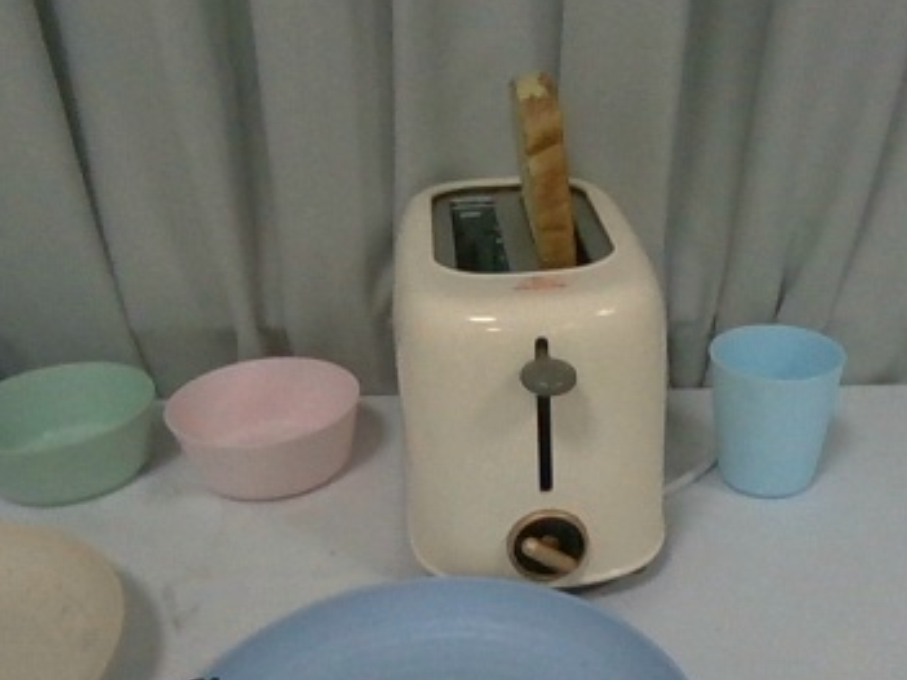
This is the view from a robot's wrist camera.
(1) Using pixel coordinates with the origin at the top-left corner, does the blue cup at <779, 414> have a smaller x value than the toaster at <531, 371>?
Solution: No
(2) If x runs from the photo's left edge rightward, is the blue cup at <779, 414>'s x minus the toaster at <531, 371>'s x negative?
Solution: No
